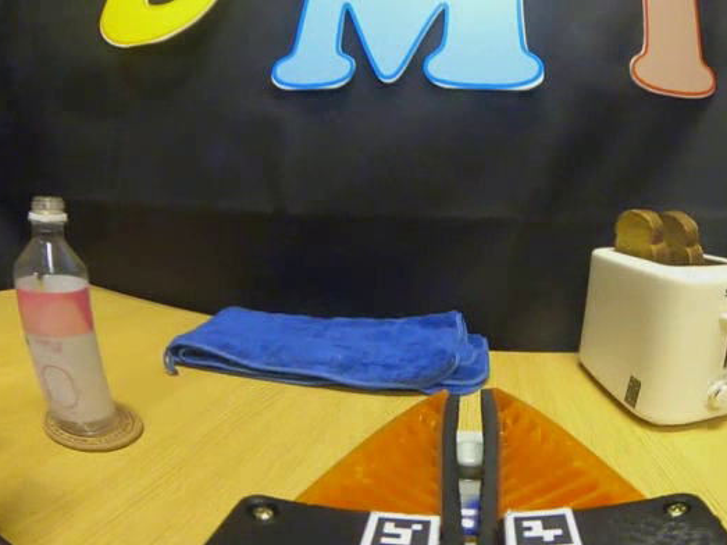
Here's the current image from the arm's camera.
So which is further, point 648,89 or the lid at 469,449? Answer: point 648,89
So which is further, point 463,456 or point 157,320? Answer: point 157,320
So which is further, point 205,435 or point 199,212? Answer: point 199,212
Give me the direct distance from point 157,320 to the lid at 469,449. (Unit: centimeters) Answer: around 61.2 centimetres
